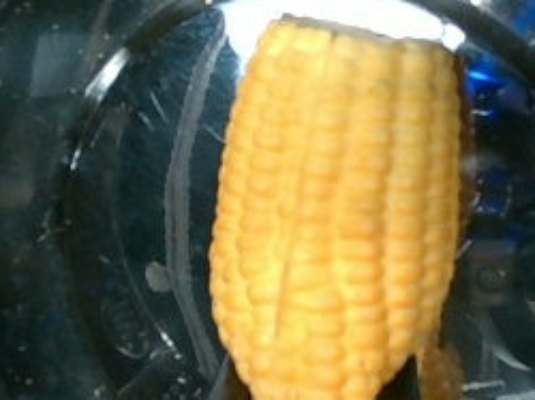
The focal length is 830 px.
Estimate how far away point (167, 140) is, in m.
0.207
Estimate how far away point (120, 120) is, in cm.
20.7
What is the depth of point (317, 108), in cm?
12.6
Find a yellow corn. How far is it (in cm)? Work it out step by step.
Location: (337, 208)
Endpoints: (214, 311), (438, 323)
Size in pixels = √((438 − 214)² + (323 − 311)²) = 224 px
True size ≈ 3.7 cm
Distance = focal length × true size / size in pixels = 830 × 3.7 / 224 = 13.7 cm
